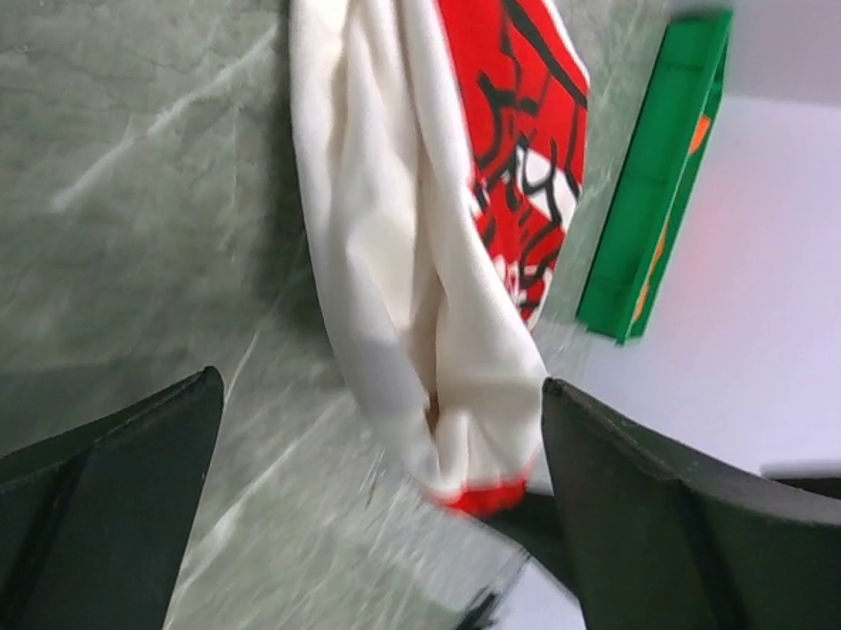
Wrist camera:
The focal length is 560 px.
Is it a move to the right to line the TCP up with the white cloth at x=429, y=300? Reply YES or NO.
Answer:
YES
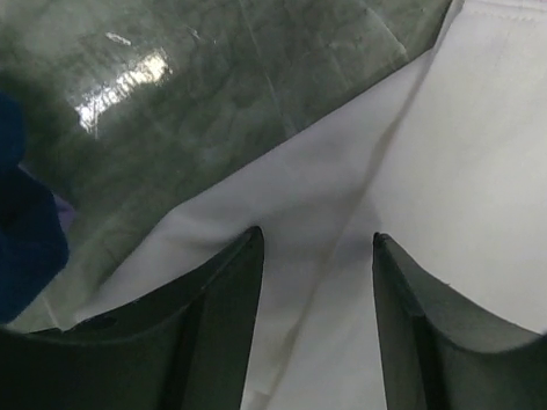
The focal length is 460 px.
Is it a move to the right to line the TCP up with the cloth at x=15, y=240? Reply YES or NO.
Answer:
NO
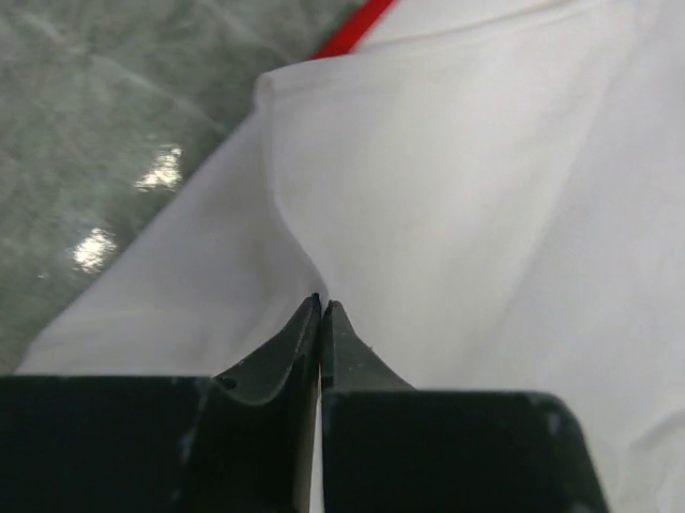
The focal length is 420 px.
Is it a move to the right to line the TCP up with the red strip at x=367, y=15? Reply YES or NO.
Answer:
YES
